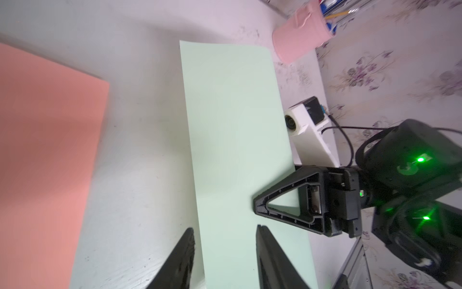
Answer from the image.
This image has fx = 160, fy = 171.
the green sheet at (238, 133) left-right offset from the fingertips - Right by 0.4 inches
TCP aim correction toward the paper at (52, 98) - Left by 6.5 inches, up by 2.1 inches
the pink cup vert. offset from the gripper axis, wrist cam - Up by 5.0 inches
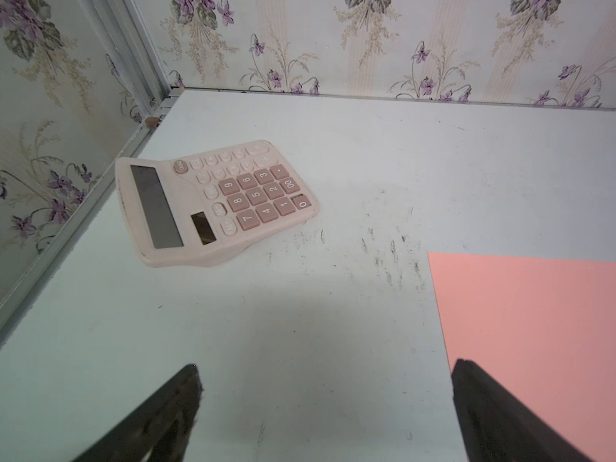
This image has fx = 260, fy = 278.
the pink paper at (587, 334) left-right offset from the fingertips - Right by 7.4 inches
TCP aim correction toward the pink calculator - Left by 4.3 inches, up by 0.2 inches
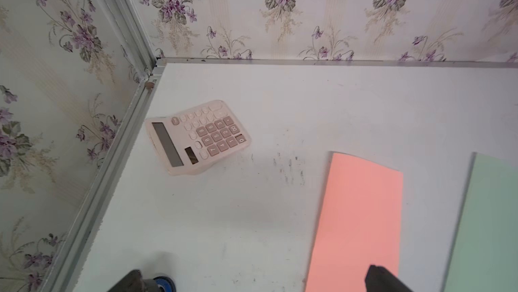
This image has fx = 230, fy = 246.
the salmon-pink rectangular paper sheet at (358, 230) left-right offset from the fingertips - Right by 5.7 inches
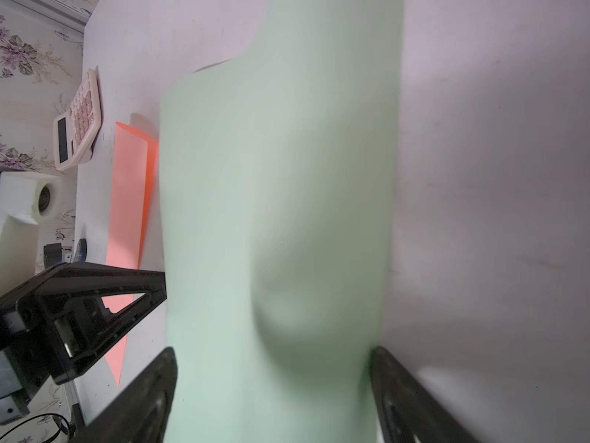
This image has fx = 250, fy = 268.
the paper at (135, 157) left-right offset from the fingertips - Left by 5.8 inches
